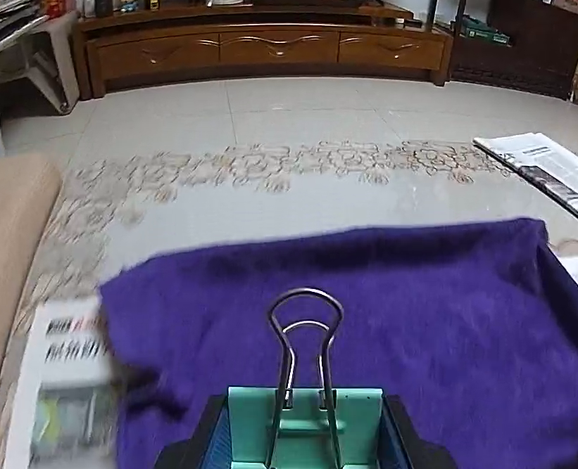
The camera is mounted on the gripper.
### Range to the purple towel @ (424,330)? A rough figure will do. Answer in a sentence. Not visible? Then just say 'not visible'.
From the viewpoint of this photo, the purple towel @ (424,330) is 0.3 metres away.

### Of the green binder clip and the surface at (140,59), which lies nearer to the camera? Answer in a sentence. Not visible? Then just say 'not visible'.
Of the green binder clip and the surface at (140,59), the lower depth value goes to the green binder clip.

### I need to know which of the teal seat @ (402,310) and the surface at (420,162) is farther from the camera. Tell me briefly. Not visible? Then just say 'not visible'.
not visible

